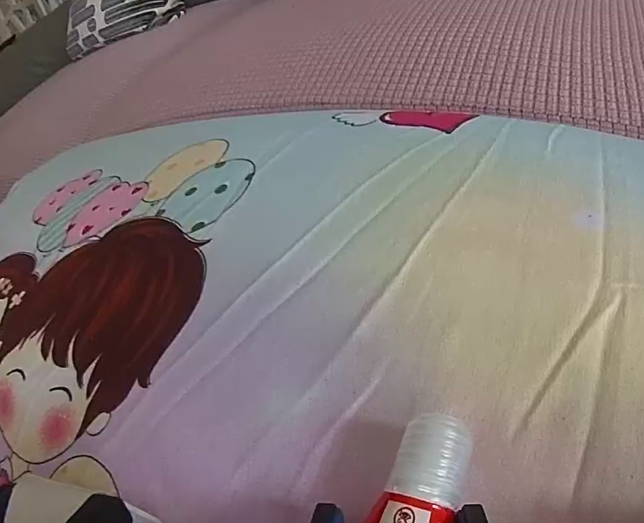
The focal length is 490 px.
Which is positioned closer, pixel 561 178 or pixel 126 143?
pixel 561 178

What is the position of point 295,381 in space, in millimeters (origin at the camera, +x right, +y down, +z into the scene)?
(-9, 40, 160)

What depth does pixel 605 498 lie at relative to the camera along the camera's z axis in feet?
0.334

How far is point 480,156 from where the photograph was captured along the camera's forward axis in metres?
0.216

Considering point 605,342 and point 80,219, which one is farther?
point 80,219

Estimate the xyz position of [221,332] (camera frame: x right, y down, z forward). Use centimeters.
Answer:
(-3.9, 2.7, 18.6)

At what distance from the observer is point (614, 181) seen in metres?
0.182

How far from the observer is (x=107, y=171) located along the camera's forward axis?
13.74 inches

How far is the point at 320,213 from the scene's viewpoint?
21.7cm

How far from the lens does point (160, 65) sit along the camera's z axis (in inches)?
22.93

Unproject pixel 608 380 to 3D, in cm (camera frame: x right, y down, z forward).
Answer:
(8.6, 3.2, 12.4)

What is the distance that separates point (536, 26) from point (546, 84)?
0.334 ft

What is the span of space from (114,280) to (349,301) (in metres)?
0.133

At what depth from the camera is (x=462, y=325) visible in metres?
0.155

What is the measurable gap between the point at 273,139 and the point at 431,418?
0.210 meters

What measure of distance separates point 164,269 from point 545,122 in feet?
0.715

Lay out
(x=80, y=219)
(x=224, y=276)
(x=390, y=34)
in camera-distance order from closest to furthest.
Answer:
(x=224, y=276), (x=80, y=219), (x=390, y=34)

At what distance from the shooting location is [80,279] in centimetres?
25.2

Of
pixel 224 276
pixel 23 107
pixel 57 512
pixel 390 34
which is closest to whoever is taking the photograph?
pixel 57 512

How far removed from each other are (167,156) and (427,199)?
19.9 cm

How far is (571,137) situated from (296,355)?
169mm

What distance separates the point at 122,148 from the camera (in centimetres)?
38.0

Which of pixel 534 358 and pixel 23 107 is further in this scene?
pixel 23 107
